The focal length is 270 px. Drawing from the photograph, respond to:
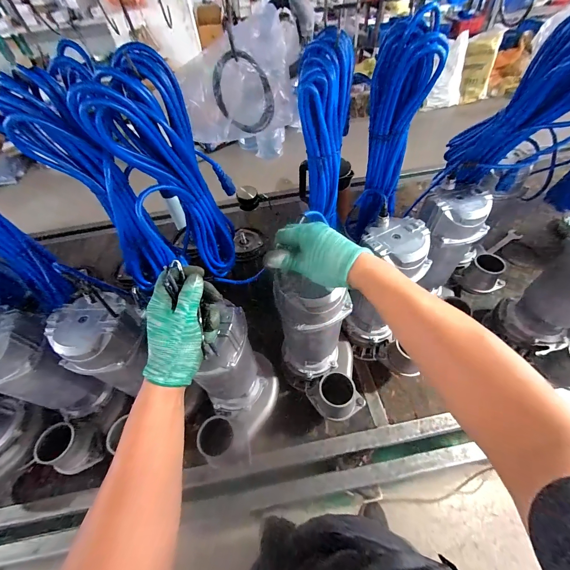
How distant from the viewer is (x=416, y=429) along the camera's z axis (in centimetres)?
64.6

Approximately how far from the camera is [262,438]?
0.686 metres

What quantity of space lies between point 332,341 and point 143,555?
0.413 metres

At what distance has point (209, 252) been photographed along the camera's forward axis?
1.725ft

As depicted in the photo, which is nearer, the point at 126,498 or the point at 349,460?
the point at 126,498

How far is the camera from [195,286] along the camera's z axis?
0.345 meters

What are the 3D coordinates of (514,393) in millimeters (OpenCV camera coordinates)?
(207, 97, 247)

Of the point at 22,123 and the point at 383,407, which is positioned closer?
the point at 22,123

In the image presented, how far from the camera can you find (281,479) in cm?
65.7

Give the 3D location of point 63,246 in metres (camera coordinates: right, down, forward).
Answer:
(-0.959, -0.167, 1.185)

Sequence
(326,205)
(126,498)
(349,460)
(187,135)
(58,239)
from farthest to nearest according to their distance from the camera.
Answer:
(58,239) > (349,460) > (326,205) > (187,135) > (126,498)

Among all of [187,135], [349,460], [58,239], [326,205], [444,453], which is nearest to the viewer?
[187,135]

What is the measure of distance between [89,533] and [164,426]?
0.351 ft

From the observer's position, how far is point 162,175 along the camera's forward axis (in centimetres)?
39.8

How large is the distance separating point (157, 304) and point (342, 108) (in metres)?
0.353

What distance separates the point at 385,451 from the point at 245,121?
82.6cm

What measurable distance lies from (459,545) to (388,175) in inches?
58.61

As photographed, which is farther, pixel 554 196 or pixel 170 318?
pixel 554 196

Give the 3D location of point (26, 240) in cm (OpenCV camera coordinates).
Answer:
(-46.1, -7.9, 48.8)

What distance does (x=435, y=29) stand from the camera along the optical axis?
0.309 m

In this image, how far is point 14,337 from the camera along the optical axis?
454 millimetres

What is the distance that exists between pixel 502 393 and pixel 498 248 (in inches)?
36.46

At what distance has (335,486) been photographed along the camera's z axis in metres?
0.634
